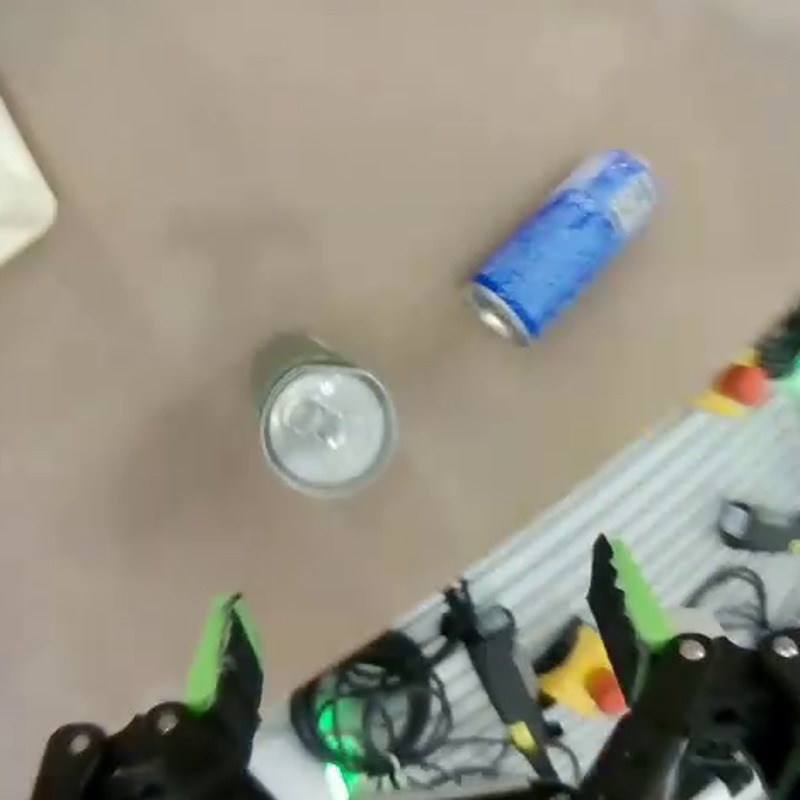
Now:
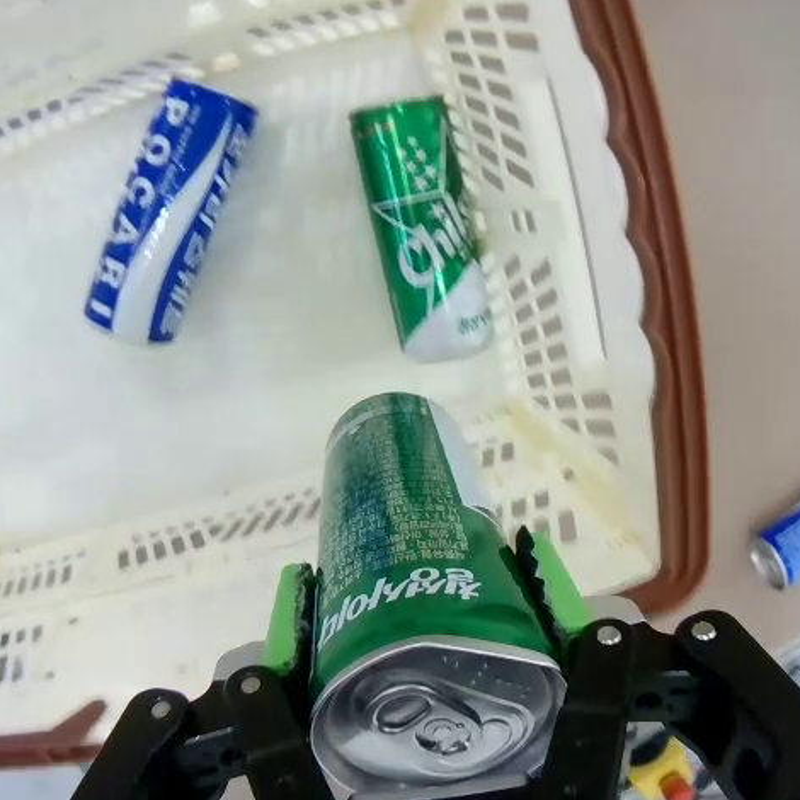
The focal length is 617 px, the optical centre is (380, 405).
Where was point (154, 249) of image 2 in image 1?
out of view
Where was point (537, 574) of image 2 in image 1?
on the gripper
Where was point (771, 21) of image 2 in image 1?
out of view
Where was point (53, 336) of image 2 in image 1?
out of view
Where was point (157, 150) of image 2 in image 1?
out of view
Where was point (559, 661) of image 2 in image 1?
on the gripper
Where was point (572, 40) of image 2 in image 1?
out of view
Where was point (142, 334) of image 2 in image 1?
out of view
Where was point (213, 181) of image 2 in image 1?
out of view
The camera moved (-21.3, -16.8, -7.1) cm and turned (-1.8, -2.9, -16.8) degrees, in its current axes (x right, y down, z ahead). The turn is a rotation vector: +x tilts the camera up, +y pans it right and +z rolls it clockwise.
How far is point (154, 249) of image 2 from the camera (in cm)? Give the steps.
Same point in image 1: out of view, so can't triangulate
Depth ≈ 27.9 cm
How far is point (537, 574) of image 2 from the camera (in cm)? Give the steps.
Same point in image 1: it moves with the camera, so can't triangulate
Depth ≈ 12.2 cm
